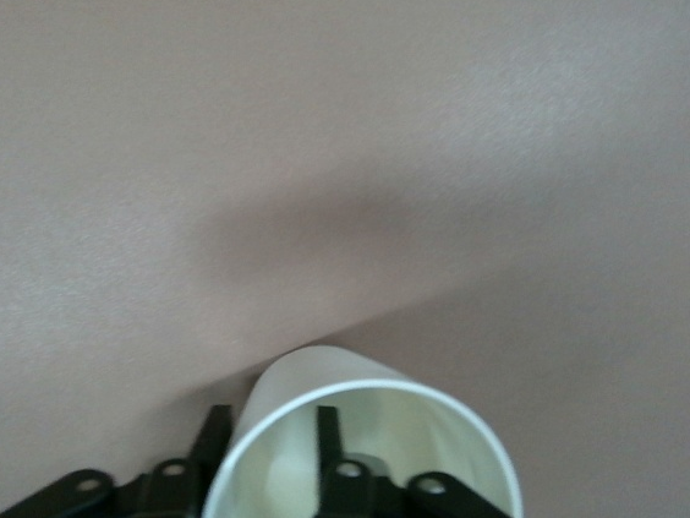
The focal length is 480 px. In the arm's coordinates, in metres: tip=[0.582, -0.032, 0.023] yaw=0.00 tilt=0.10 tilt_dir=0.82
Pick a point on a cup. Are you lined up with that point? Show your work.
Cup: at (398, 419)
Spot straight below the gripper: (272, 428)
Gap right in the image: about 0.048 m
Gap up in the image: about 0.005 m
Image right, in the arm's axes = (cos(yaw), sin(yaw)) = (cos(0.00), sin(0.00)) = (1.000, 0.000)
Image up, in the arm's axes = (-sin(yaw), cos(yaw)) = (0.000, 1.000)
Move = gap right * image right + gap up * image up = 0.048 * (1.000, 0.000) + 0.005 * (0.000, 1.000) = (0.048, 0.005) m
New position = tip + move = (0.582, -0.032) + (0.048, 0.005) = (0.630, -0.027) m
Length of the move = sqrt(0.048^2 + 0.005^2) = 0.048 m
Lined up (within 0.02 m)? 0.048 >= 0.02, so no
